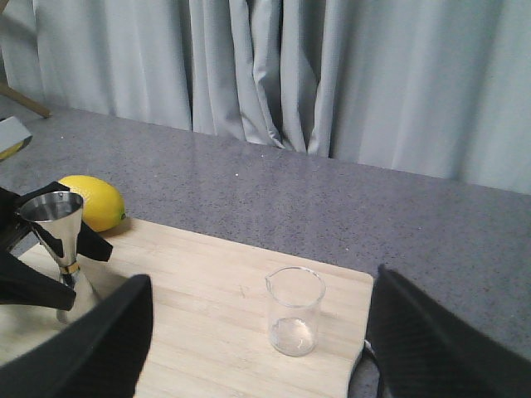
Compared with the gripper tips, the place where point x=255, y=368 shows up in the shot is lower.
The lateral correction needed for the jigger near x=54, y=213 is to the left.
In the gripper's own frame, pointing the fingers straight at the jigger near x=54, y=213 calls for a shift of 176 millimetres left and 67 millimetres down.
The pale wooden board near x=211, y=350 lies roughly 258 millimetres from the fingertips.
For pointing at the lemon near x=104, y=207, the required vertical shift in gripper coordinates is down.
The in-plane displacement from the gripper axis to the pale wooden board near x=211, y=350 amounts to 47 millimetres left and 179 millimetres down.
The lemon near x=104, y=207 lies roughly 388 millimetres from the fingertips.
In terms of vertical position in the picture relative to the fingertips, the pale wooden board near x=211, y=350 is further down.
